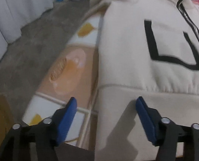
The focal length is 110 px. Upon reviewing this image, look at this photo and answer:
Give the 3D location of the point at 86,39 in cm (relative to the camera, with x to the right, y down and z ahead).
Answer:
(-2.3, -7.5, 19.5)

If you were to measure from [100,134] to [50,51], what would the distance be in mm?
880

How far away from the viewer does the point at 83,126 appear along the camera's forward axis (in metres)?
0.127

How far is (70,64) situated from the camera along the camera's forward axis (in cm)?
17.3

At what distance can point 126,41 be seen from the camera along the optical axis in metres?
0.181

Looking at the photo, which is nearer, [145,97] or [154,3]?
[145,97]

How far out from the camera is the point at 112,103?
0.129 metres

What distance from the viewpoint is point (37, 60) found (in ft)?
2.596

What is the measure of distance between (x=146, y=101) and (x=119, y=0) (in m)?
0.268

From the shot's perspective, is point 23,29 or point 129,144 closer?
point 129,144

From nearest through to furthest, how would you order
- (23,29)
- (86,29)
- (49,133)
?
(49,133) < (86,29) < (23,29)

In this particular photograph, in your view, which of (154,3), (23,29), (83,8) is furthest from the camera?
(83,8)

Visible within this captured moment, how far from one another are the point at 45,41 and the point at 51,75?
904 millimetres

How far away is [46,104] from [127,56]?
136 mm

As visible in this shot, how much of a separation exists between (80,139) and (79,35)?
0.175m

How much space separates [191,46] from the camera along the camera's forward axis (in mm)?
189

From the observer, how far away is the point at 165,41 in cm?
18.9

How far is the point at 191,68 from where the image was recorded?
157mm

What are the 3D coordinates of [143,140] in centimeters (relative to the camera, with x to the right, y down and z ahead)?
(4.6, 6.6, 10.3)

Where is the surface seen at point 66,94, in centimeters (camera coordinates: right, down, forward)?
(-4.5, 1.9, 15.0)

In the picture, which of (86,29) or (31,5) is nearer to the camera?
(86,29)

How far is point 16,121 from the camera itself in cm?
54.9

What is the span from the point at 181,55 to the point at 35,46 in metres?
1.036
